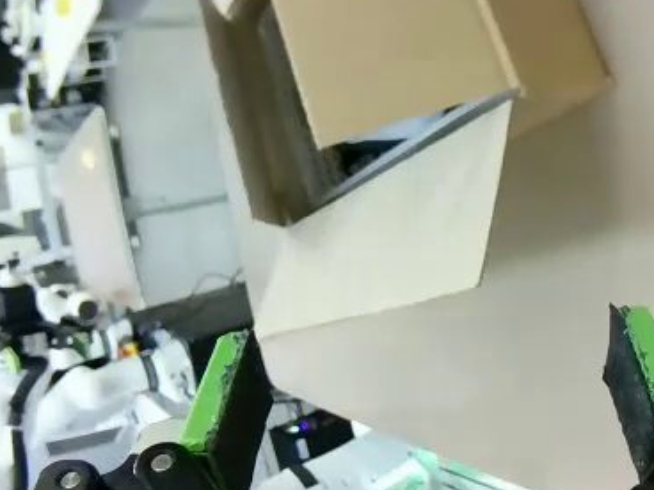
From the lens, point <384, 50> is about 14.5 in away.
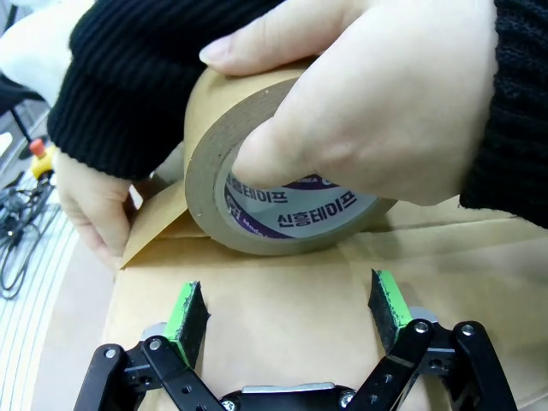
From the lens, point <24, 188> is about 28.9 in away.
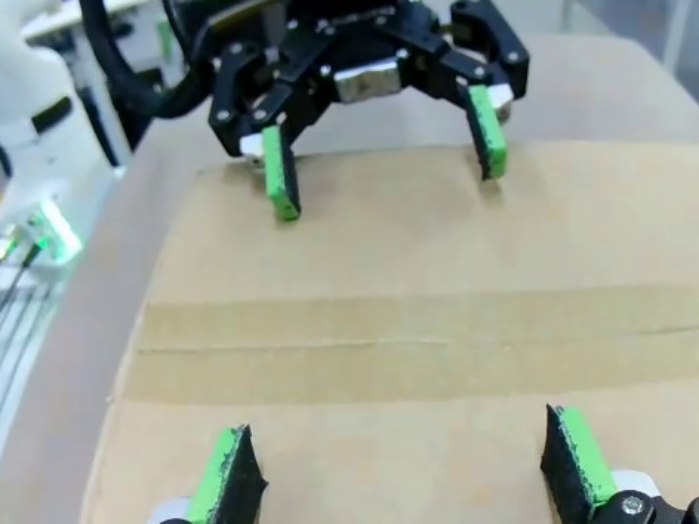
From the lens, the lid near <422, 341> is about 7.3 in away.
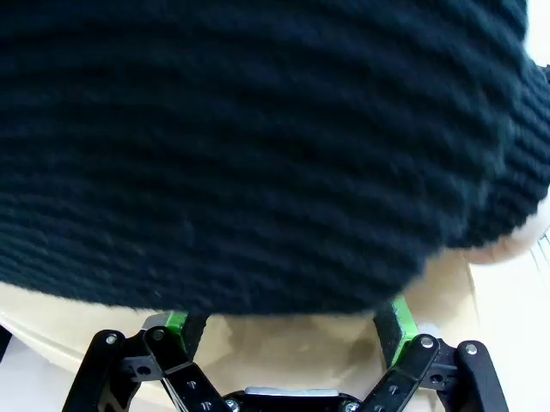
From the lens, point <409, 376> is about 3.4 in away.
